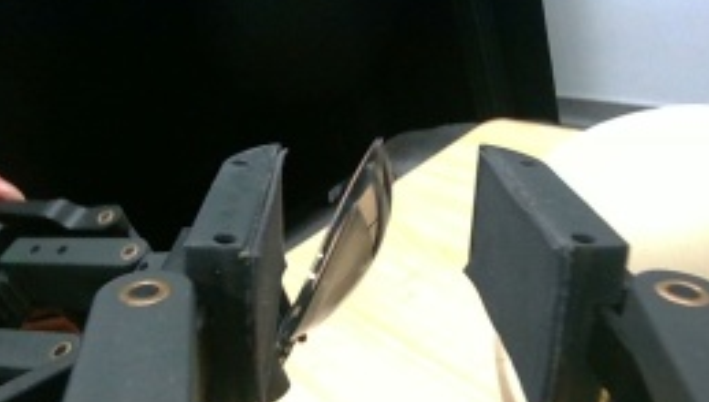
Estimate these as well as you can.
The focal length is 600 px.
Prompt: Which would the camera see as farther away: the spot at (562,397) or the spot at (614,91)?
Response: The spot at (614,91).

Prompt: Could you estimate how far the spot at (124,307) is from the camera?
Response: 6.6 centimeters.

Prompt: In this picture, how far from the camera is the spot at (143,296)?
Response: 6.7 centimeters.

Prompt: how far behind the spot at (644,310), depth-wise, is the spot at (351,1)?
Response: 153.4 centimeters.

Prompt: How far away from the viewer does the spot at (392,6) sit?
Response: 167.5 centimeters.

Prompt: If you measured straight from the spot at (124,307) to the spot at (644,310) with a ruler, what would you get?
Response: 5.8 centimeters.

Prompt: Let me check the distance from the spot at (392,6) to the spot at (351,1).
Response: 13.8 centimeters.

